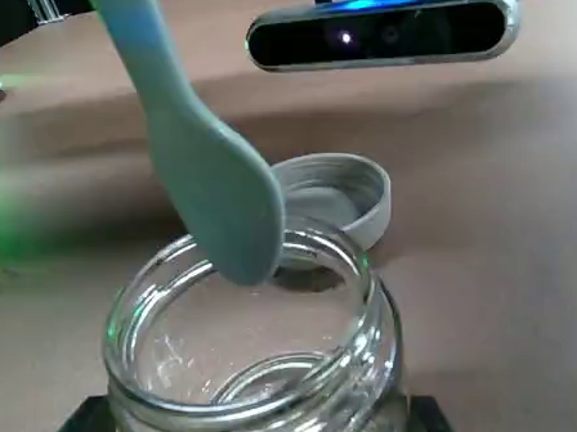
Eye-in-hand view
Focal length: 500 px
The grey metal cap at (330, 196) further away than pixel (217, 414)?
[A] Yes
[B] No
[A]
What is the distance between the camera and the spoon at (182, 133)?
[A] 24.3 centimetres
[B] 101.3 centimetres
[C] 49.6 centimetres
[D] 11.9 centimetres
[D]
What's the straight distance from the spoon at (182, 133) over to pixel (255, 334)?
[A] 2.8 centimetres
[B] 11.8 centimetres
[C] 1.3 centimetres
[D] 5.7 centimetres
[B]
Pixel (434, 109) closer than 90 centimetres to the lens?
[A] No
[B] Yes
[B]
